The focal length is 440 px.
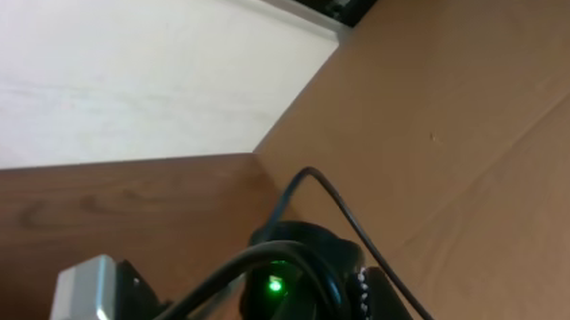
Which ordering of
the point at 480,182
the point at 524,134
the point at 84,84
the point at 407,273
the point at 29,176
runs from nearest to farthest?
the point at 84,84 < the point at 29,176 < the point at 524,134 < the point at 480,182 < the point at 407,273

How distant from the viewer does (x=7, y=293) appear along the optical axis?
55.6 centimetres

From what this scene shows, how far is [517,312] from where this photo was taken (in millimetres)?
790

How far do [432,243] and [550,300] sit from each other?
234 mm

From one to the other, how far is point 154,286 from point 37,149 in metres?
0.261

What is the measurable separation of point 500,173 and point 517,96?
148mm

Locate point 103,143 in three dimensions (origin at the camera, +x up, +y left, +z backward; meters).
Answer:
(0.028, 0.293, -0.759)

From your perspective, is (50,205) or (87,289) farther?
(50,205)

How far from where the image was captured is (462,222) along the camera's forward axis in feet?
2.745

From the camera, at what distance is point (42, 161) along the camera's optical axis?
705mm

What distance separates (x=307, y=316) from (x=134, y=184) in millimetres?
776

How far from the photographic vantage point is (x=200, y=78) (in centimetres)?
77.6

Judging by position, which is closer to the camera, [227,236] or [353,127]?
[227,236]

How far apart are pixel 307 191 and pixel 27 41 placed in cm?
64.7

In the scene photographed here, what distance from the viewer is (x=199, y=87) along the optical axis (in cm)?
79.3

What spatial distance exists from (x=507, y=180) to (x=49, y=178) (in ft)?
2.530

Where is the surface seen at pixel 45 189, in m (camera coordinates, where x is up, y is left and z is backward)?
(-0.042, 0.344, -0.687)

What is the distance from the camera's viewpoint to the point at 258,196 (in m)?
1.014

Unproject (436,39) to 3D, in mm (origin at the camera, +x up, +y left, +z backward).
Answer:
(241, -305, -837)

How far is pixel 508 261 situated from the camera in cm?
79.4

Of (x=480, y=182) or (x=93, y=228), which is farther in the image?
(x=480, y=182)

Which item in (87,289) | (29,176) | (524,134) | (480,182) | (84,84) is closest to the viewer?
(87,289)

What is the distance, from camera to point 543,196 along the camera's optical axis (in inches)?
29.47
